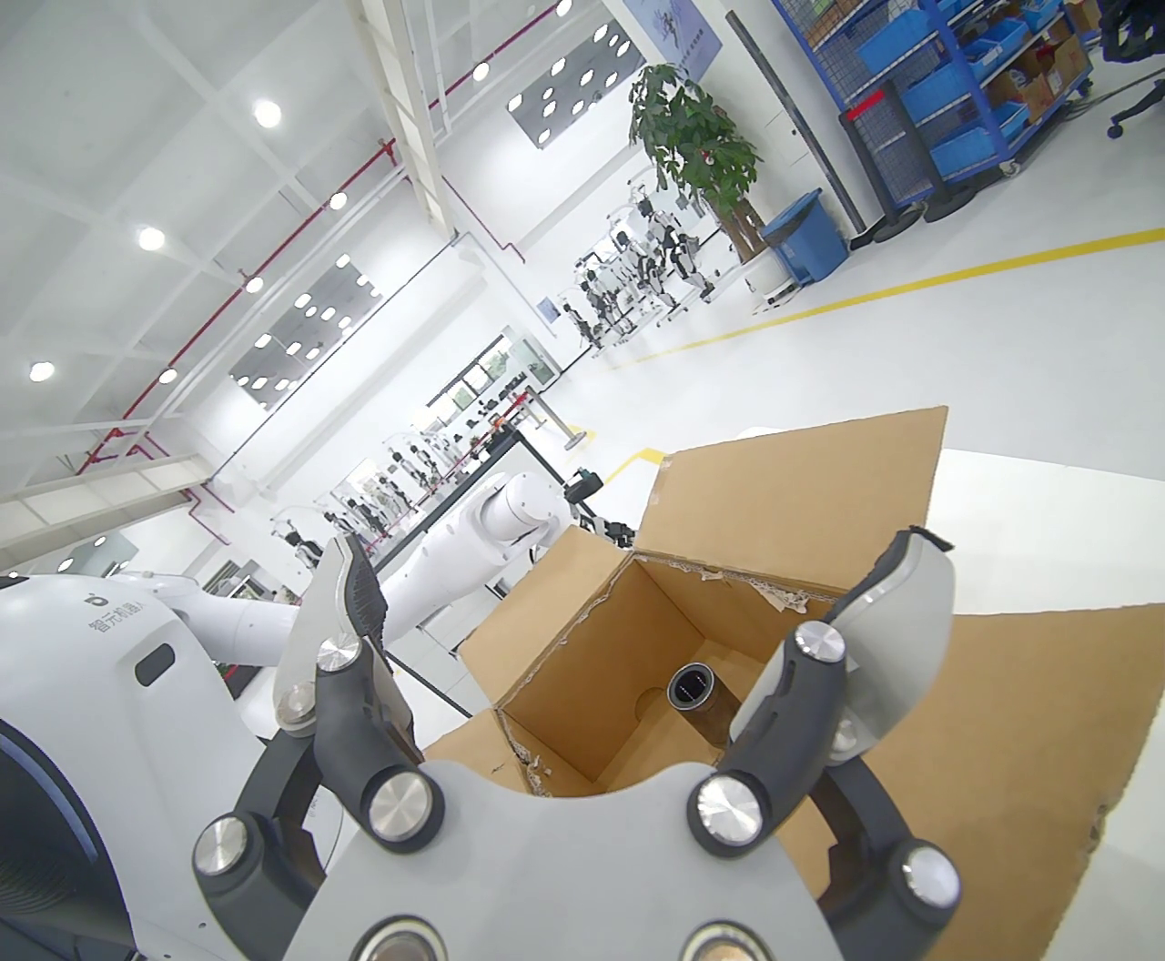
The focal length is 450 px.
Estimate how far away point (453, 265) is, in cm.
576.4
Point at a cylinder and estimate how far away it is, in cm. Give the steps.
Pixel: (714, 709)
Edges: (688, 722), (725, 685)
Size in the image = sqrt((725 - 688)^2 + (722 - 685)^2) = 52 px
Actual size: about 4.7 cm
Distance = focal length * actual size / size in the image = 450 * 4.7 / 52 = 40.7 cm
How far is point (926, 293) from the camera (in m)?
2.113
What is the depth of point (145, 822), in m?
0.343
